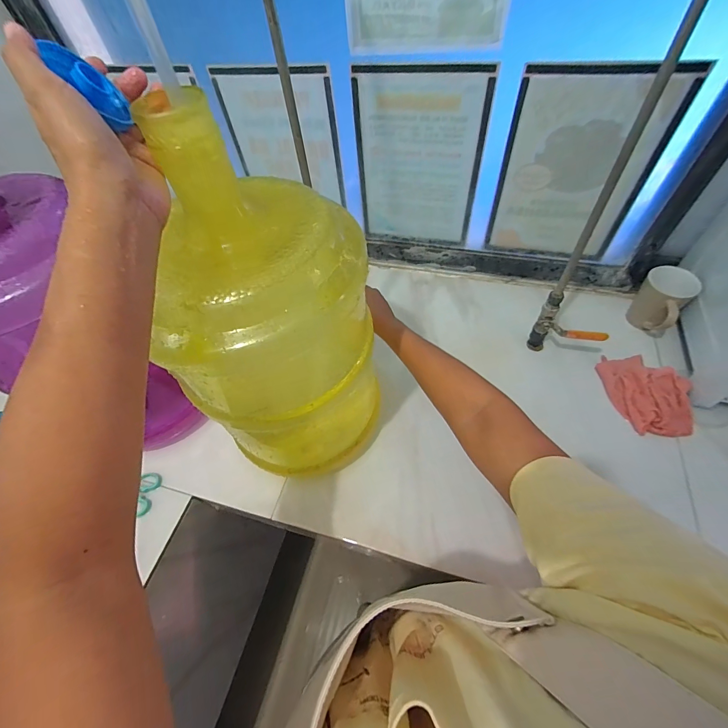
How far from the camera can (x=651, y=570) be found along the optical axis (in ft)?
0.615

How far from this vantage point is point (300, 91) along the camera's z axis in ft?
2.003

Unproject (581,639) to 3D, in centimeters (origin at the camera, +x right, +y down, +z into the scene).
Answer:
(12.4, 15.7, 19.7)

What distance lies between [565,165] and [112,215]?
0.665 meters

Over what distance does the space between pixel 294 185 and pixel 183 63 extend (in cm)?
50.2

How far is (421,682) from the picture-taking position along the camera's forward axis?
0.230 m

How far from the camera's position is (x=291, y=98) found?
0.440 m

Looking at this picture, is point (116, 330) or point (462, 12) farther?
point (462, 12)

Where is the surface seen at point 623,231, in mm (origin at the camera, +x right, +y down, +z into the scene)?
(476, -243, 635)

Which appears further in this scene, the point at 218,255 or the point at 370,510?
the point at 370,510

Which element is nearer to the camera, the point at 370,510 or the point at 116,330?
the point at 116,330

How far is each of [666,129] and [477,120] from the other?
27.2cm

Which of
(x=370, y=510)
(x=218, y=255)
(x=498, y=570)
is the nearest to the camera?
(x=218, y=255)

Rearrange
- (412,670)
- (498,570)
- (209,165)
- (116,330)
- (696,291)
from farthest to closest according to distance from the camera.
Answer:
(696,291) → (498,570) → (209,165) → (412,670) → (116,330)

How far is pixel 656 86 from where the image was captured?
351 mm

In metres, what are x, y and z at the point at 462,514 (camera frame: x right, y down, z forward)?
(0.147, 0.223, 0.514)

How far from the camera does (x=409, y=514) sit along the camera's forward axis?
53.4cm

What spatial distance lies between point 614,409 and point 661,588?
1.682ft

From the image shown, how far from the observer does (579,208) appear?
631 mm

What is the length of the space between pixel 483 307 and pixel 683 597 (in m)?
0.631

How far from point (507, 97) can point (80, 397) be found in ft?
2.187

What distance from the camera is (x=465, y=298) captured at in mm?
762

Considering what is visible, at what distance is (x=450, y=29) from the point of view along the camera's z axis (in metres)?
0.495
